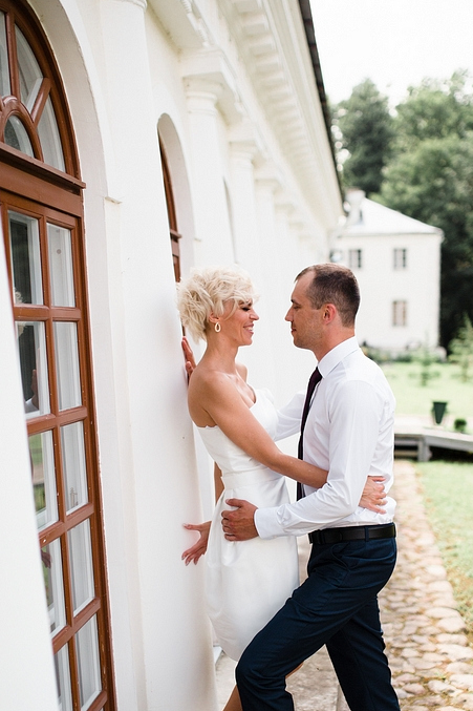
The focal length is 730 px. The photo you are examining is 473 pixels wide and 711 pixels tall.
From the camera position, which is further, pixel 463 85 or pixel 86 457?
pixel 463 85

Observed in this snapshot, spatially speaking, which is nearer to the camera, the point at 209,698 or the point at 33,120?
the point at 33,120

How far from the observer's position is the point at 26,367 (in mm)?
2493

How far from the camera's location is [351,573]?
2.74 metres

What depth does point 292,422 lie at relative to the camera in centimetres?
361

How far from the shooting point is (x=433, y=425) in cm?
1646

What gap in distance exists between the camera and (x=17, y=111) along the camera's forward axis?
2.51m

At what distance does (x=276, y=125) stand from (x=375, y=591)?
777cm

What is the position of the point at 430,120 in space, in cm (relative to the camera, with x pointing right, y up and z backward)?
(1619, 1948, -6198)

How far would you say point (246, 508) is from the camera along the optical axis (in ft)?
9.27

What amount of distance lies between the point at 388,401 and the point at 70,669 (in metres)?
1.58

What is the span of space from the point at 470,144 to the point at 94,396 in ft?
164

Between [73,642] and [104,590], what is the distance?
1.16 ft

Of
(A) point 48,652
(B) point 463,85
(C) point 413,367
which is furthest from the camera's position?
(B) point 463,85

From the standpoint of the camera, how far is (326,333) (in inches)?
115

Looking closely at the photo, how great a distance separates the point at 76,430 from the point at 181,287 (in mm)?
737

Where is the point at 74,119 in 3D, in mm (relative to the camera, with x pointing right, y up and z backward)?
(-644, 937, -3015)

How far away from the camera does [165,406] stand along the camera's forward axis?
10.6 feet

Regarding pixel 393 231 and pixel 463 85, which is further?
pixel 463 85

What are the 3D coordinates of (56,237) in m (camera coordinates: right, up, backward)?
(-0.68, 0.44, -2.82)

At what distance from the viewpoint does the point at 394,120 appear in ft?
213

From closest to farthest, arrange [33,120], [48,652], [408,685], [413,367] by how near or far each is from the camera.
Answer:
[48,652]
[33,120]
[408,685]
[413,367]

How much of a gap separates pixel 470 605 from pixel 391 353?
36597 mm
